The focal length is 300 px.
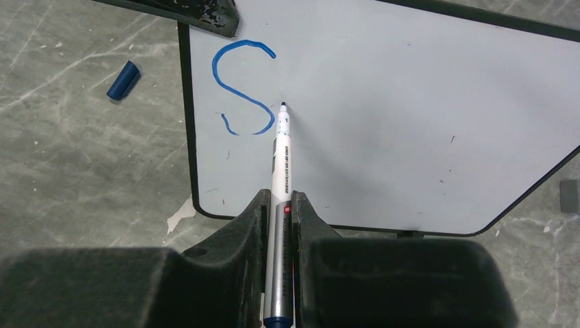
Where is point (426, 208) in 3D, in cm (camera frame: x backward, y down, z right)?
(-27.9, 4.4, 12.4)

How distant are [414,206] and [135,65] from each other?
315 mm

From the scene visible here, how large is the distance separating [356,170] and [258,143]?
8.2cm

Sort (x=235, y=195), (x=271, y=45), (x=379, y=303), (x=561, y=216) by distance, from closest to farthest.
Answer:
(x=379, y=303)
(x=271, y=45)
(x=235, y=195)
(x=561, y=216)

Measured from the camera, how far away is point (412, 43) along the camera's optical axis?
165 mm

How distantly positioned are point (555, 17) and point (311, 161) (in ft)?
1.60

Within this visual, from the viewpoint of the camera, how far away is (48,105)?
0.29 metres

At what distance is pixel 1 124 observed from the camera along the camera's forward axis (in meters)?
0.28

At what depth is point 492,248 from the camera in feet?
1.17

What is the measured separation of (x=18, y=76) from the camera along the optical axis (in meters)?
0.29

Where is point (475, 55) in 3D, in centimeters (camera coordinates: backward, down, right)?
(-17.1, -6.2, 10.4)

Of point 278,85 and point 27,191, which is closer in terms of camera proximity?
point 278,85

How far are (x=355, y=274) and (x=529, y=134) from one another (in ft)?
0.81

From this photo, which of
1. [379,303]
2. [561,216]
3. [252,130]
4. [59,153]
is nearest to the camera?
[379,303]

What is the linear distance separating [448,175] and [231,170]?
0.584 ft

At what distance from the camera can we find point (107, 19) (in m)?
0.31

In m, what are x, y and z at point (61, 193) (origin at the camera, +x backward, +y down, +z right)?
(-0.276, 0.029, -0.220)

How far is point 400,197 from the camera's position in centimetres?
26.7

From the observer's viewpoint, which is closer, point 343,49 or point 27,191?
point 343,49

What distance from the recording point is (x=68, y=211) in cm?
27.4

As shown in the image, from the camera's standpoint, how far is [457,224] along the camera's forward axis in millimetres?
300

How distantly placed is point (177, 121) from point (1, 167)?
0.16 m

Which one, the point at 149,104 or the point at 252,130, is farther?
the point at 149,104
